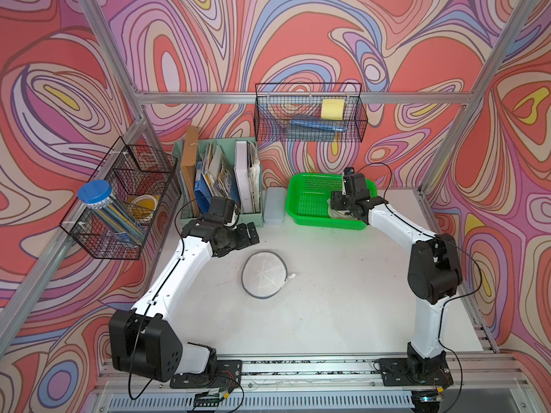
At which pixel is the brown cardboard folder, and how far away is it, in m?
(190, 158), 0.858 m
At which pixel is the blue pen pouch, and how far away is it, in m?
(309, 123), 0.892 m
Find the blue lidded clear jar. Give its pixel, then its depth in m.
(97, 195), 0.578 m
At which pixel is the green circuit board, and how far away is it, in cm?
(204, 399), 73.5 cm
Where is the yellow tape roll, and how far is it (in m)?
(143, 207), 0.713 m
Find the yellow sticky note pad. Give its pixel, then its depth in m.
(332, 109), 0.905 m
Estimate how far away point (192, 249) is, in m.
0.52
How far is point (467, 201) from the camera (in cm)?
95.5
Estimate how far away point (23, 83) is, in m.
0.54
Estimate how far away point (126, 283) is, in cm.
89.5
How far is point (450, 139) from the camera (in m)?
1.03
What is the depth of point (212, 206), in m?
0.64
